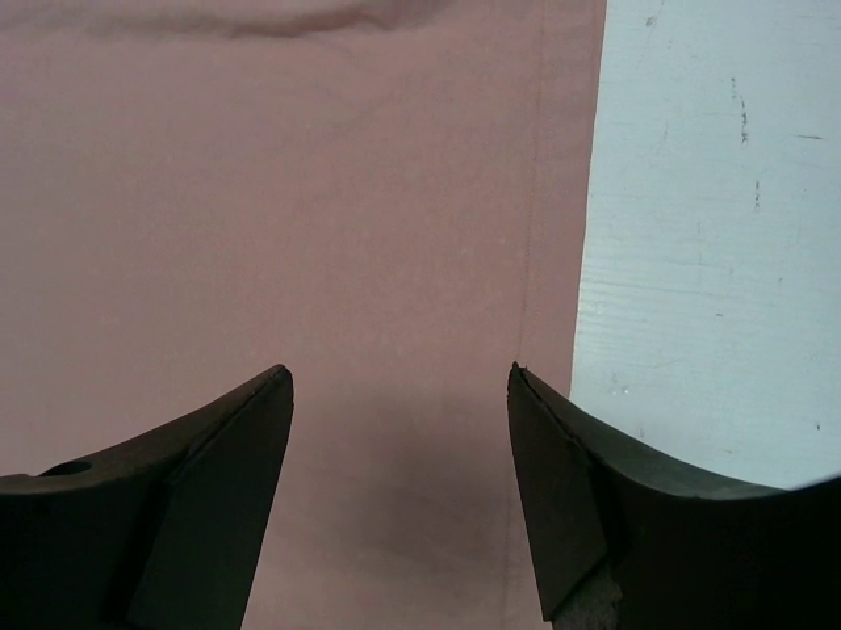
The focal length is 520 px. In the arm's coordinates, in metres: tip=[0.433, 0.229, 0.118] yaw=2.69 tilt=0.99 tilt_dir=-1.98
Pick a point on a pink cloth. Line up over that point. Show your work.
Pink cloth: pixel (334, 189)
Spot straight below the gripper: (421, 378)
Gap right in the picture: about -0.044 m
Gap up in the picture: about 0.092 m
Picture right, in the arm's axes = (cos(yaw), sin(yaw)) = (cos(2.69), sin(2.69)) = (-0.900, 0.436)
Picture up, in the arm's axes = (-sin(yaw), cos(yaw)) = (-0.436, -0.900)
Move = gap right * picture right + gap up * picture up = -0.044 * (-0.900, 0.436) + 0.092 * (-0.436, -0.900) = (-0.001, -0.102) m
Target = tip + move = (0.433, 0.229) + (-0.001, -0.102) = (0.432, 0.127) m
Length of the move = sqrt((-0.001)^2 + (-0.102)^2) = 0.102 m
Lined up already (within 0.02 m)? 0.102 >= 0.02, so no
